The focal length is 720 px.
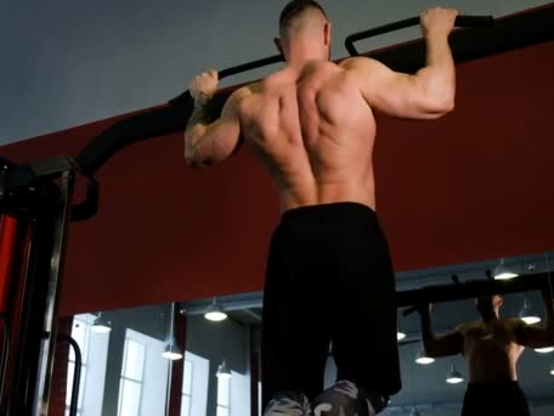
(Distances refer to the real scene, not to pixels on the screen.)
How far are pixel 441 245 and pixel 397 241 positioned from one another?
0.18 m

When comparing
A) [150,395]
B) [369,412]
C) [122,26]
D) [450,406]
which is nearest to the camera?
[369,412]

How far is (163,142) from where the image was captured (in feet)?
12.6

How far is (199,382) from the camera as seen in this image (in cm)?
334

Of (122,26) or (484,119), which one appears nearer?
(484,119)

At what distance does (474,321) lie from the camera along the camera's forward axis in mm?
2797

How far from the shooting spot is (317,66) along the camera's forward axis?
1.99 m

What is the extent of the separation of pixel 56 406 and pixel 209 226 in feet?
4.35

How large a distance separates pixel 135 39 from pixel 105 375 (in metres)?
1.91

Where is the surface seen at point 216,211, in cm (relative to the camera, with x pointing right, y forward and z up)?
(-30, 351, -1)

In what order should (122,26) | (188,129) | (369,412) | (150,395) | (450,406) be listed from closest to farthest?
1. (369,412)
2. (188,129)
3. (450,406)
4. (150,395)
5. (122,26)

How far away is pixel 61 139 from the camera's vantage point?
4091mm

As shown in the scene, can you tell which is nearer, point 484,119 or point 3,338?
point 3,338

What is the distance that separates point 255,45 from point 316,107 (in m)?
1.94

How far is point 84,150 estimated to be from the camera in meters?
3.13

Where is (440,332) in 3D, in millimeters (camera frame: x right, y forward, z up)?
(638, 2818, -486)

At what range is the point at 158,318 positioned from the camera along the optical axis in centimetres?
354

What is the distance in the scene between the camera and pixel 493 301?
2.78 m

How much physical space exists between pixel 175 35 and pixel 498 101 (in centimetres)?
186

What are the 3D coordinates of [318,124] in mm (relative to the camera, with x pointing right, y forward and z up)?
(109, 1862, 216)

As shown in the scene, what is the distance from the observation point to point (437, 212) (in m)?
3.02

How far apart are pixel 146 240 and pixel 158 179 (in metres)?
0.34

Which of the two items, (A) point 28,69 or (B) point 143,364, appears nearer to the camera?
(B) point 143,364
